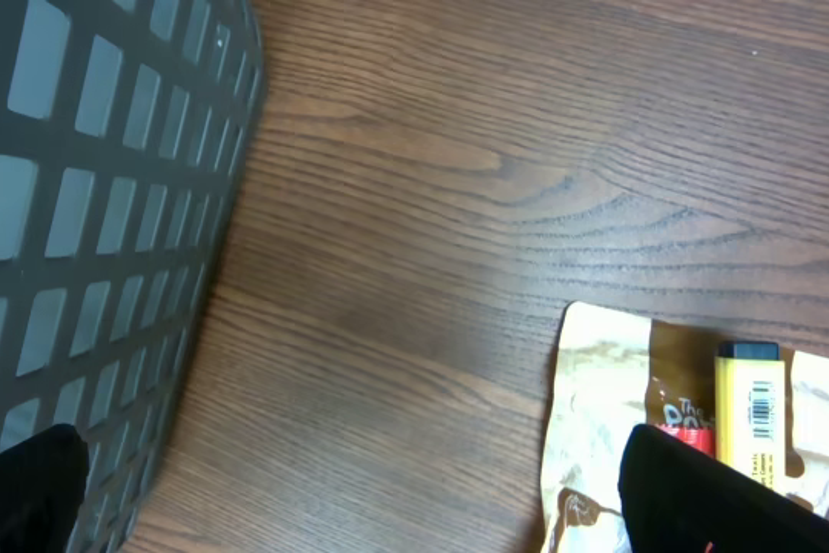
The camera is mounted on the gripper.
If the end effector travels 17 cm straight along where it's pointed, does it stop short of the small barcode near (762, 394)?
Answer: no
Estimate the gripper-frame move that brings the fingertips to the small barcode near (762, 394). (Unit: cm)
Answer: Go 19 cm right, 7 cm down and 11 cm forward.
